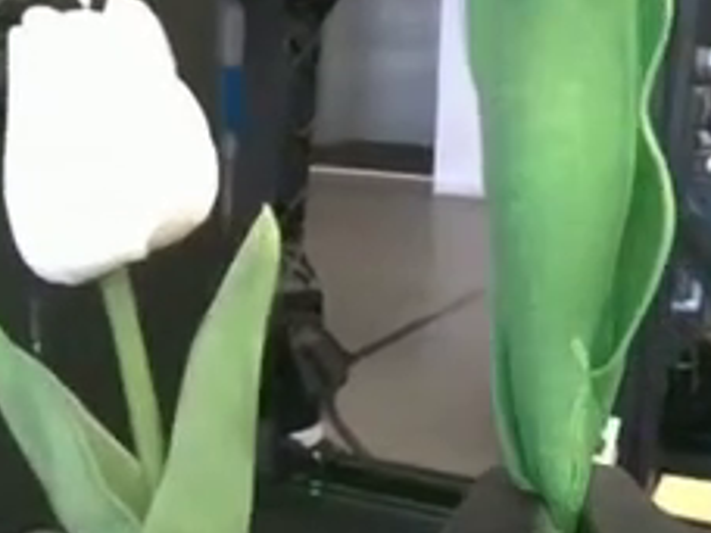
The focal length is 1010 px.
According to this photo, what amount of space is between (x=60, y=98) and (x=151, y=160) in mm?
15

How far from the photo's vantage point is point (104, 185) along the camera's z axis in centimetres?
15.7

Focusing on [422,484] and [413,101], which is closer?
[422,484]

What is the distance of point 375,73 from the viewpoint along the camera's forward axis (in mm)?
5100

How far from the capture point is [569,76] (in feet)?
0.302

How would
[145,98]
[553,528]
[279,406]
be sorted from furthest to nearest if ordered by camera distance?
[279,406] > [145,98] > [553,528]

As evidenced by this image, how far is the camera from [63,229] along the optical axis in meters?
0.157

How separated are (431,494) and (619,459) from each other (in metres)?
0.157

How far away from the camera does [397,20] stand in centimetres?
504.1

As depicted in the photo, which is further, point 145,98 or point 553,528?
point 145,98

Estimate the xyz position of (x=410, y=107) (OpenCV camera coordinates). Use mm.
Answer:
(288, -782, 5077)

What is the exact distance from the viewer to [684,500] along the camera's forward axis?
67.8 cm

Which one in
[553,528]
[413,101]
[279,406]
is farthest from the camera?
[413,101]

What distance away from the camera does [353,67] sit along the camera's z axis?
5.122 meters

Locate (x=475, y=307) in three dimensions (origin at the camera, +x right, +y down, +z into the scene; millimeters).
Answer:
(519, 176, 4257)

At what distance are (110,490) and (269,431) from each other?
0.523m

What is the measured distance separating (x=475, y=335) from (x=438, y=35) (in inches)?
69.71

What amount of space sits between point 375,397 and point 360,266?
1599 millimetres

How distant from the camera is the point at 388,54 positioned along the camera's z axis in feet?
16.635

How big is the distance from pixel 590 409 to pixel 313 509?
1.998 ft

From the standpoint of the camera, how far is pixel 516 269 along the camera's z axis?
9.5cm

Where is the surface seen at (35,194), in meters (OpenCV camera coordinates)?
(-0.047, -0.010, 0.157)
